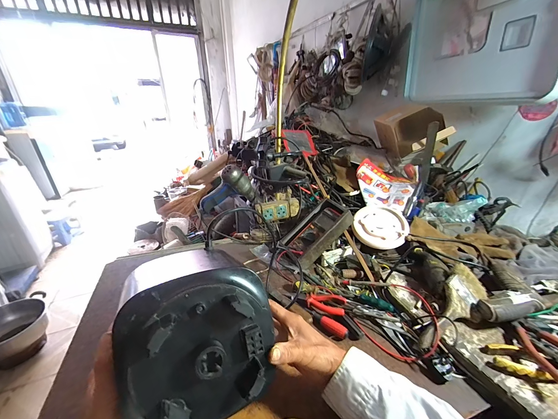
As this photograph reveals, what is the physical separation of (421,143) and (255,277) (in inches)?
31.17

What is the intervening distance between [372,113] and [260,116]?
143.4cm

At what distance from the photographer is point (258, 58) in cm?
236.4

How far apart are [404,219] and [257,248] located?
0.454 meters

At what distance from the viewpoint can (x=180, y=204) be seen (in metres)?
2.254

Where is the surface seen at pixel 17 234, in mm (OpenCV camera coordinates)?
(-1902, 181, 1757)

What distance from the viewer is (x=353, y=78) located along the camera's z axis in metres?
1.230

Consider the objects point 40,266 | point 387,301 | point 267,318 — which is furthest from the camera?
point 40,266

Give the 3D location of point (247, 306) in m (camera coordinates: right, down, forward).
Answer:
(-0.036, 0.109, 0.271)

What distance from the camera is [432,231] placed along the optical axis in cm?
74.0

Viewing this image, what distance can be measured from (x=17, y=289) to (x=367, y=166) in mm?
2240

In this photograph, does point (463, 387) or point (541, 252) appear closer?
point (463, 387)

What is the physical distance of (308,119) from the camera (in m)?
1.184

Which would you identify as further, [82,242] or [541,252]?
[82,242]

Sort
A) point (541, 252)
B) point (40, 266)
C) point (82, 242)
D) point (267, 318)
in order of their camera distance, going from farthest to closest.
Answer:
point (82, 242), point (40, 266), point (541, 252), point (267, 318)

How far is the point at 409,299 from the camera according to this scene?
0.547m

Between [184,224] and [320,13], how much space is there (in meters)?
1.791

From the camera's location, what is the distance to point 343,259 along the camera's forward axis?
27.52 inches

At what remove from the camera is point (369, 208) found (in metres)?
0.784

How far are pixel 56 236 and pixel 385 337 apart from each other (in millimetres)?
2755

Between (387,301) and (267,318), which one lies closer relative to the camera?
(267,318)

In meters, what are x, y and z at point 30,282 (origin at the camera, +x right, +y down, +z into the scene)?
(-1.695, 0.502, 1.652)

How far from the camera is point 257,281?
0.311 metres
